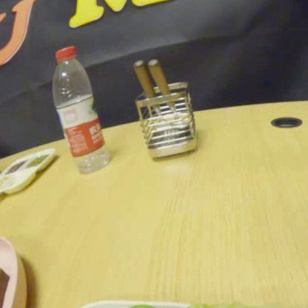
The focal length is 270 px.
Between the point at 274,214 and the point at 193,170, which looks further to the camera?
the point at 193,170

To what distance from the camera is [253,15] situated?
0.60 m

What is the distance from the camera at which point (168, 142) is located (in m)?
0.41

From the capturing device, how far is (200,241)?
0.23 m

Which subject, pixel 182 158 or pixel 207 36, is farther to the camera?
pixel 207 36

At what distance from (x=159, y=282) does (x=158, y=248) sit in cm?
4.5

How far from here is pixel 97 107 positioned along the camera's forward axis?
801mm

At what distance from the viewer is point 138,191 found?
352mm

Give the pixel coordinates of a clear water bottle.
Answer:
(79,112)

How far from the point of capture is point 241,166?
1.140 ft

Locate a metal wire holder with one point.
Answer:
(167, 120)

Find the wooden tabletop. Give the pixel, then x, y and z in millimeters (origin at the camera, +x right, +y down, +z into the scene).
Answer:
(285, 226), at (118, 76, 213)

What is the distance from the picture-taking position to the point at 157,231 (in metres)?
0.26

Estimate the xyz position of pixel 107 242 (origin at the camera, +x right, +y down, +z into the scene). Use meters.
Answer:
(-0.055, 0.099, 0.267)

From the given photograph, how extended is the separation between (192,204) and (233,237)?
0.258ft

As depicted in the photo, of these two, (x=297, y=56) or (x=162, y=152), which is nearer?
(x=162, y=152)

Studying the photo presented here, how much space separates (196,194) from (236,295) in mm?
162

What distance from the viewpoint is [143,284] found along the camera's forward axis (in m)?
0.20

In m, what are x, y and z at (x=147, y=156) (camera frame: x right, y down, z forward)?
(-0.011, 0.004, 0.463)

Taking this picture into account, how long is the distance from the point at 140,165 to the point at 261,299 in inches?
12.26

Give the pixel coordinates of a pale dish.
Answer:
[22, 172]
